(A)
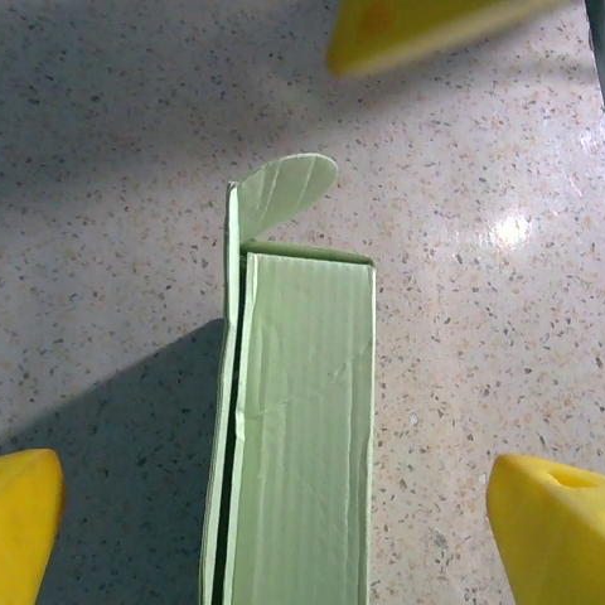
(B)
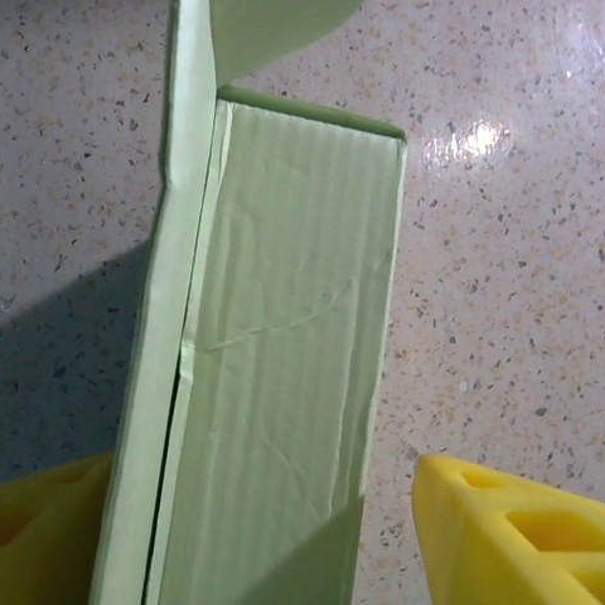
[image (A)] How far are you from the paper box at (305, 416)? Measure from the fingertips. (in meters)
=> Around 0.038 meters
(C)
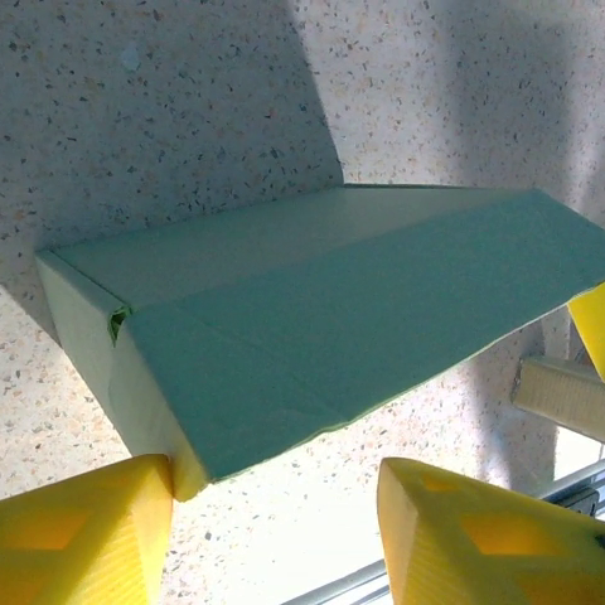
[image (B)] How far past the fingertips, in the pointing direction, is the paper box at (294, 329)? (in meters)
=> Around 0.009 meters
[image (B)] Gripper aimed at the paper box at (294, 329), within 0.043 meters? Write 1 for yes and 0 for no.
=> 1
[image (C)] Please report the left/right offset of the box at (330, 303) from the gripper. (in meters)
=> Right 0.012 meters
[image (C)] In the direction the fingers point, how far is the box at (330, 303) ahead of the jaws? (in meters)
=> Around 0.031 meters
